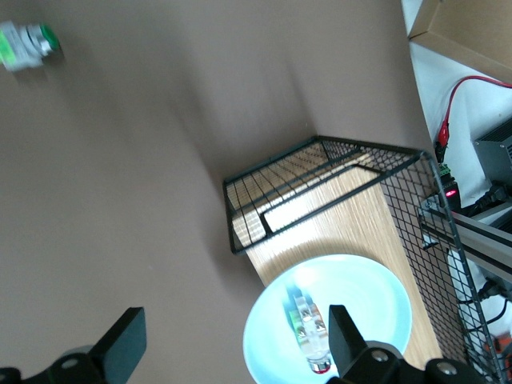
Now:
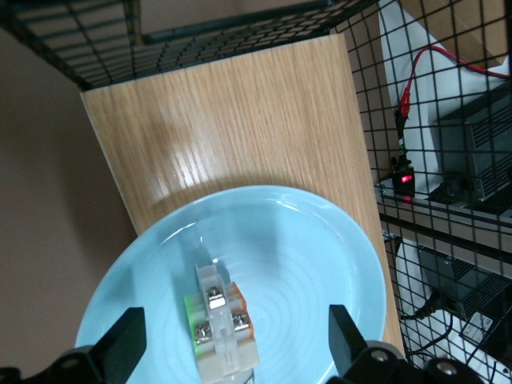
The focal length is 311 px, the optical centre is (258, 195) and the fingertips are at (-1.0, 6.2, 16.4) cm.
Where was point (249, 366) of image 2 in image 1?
[326, 348]
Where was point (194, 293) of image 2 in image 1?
[294, 310]
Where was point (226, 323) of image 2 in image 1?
[312, 328]
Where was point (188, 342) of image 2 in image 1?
[294, 336]
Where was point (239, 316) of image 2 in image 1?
[319, 324]
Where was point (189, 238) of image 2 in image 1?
[289, 284]
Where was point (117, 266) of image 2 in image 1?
[257, 304]
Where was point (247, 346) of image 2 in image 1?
[324, 338]
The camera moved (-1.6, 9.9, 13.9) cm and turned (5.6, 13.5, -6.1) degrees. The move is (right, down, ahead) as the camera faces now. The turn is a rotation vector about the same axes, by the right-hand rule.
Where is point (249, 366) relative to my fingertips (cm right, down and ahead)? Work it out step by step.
In image 1: (326, 348)
Lens distortion: small, but the point shifts too little to triangulate reliably
Depth by eye ≈ 16.0 cm
Right of the camera = (x - centre x) * depth / focal length = (249 - 258) * 16.0 / 311 = -0.5 cm
Down from the camera = (y - centre y) * depth / focal length = (366 - 195) * 16.0 / 311 = 8.8 cm
From the fingertips = (right, down, depth) - fingertips = (-0.5, 8.8, 16.0) - (-1.0, 6.2, 16.4) = (0.5, 2.6, -0.4) cm
Between the fingers? no
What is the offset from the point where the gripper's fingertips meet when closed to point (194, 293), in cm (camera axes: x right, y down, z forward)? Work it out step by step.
In image 1: (294, 310)
Lens distortion: small
Corrected for the turn = (294, 310) rotated by (-5.6, -13.5, 6.1) degrees = (206, 346)
Shift in y = 346 - 293 = 53 px
Pixels from centre = 346 - 195 = 151 px
Depth = (focal length * move down - pixels from centre * move ahead) / shift = (311 * 9.9 - 151 * 13.9) / 53 = (3078.9 - 2098.9) / 53 = 980 / 53 = 18.5 cm
Right of the camera = (x - centre x) * depth / focal length = (194 - 258) * 18.5 / 311 = -3.8 cm
Down from the camera = (y - centre y) * depth / focal length = (293 - 195) * 18.5 / 311 = 5.8 cm
From the fingertips = (right, down, depth) - fingertips = (-3.8, 5.8, 18.5) - (-1.0, 6.2, 16.4) = (-2.8, -0.4, 2.1) cm
Between the fingers? no
